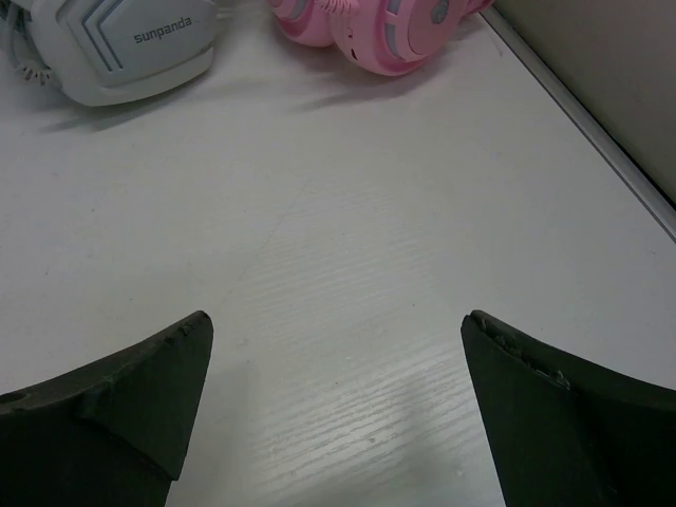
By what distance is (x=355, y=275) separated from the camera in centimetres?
22.5

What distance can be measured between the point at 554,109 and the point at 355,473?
274 mm

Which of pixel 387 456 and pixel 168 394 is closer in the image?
pixel 168 394

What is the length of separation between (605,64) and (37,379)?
409 mm

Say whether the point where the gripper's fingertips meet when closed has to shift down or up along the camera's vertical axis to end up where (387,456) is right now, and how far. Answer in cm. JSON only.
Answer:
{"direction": "down", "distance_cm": 6.4}

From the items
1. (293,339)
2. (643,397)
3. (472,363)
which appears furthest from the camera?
(293,339)

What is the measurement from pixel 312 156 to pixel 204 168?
6.8 cm

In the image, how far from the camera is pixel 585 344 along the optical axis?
0.687 feet

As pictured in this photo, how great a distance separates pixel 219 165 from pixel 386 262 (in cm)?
12.4

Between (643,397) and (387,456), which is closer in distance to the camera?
(643,397)

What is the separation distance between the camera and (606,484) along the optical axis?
0.230ft

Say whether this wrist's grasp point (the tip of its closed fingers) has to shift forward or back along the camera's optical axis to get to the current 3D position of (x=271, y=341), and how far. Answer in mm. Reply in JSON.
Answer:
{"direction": "forward", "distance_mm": 58}

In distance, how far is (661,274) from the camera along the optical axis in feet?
0.758

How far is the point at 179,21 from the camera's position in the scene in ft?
0.824

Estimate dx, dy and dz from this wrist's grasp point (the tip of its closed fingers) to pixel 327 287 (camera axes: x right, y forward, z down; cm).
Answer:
(-0.6, 7.3, -0.8)

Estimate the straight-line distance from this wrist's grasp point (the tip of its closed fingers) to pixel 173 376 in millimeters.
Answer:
57

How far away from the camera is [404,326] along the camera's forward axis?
21.1 centimetres

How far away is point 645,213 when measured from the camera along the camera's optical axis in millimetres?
252

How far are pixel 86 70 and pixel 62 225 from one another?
9.1 centimetres

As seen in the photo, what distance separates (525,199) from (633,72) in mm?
132

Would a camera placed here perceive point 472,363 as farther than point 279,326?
No

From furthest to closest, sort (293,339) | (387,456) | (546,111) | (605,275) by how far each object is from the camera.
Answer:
(546,111)
(605,275)
(293,339)
(387,456)

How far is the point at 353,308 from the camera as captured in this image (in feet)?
0.709

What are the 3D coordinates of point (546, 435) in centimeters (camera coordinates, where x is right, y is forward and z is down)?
(4.5, 9.0, 3.8)

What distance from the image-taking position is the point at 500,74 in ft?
1.018

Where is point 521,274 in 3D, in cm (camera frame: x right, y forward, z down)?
(9.9, 22.8, 0.8)

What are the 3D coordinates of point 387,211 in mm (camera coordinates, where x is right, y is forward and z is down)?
(26, 245, -28)
